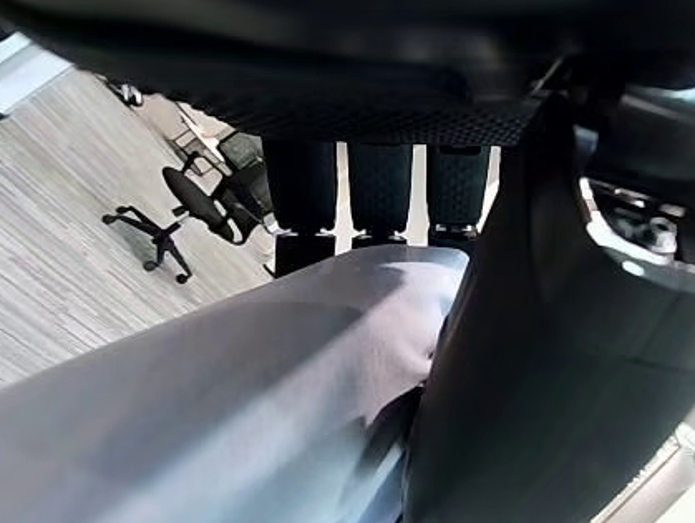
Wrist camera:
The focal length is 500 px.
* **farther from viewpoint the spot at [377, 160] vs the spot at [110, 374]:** spot at [377, 160]
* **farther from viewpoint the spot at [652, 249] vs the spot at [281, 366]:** spot at [281, 366]
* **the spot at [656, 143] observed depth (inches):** 2.5
